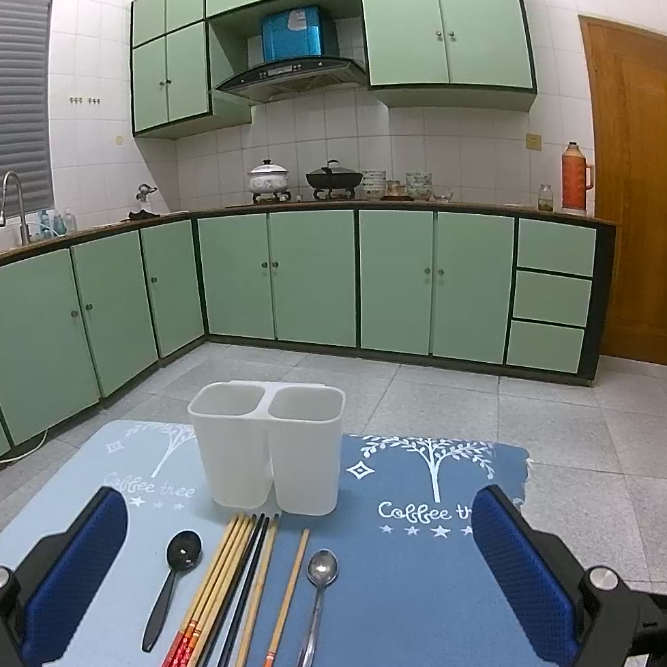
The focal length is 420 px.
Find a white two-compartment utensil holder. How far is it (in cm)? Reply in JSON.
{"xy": [262, 435], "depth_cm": 39.6}
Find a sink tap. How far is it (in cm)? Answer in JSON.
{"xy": [1, 223], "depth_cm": 134.9}
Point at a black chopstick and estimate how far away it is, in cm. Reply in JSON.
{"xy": [262, 521], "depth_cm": 42.3}
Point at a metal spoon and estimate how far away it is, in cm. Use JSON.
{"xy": [323, 565], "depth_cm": 35.8}
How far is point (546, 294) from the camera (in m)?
1.588
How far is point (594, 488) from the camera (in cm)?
106.7
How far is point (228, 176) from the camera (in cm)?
255.3
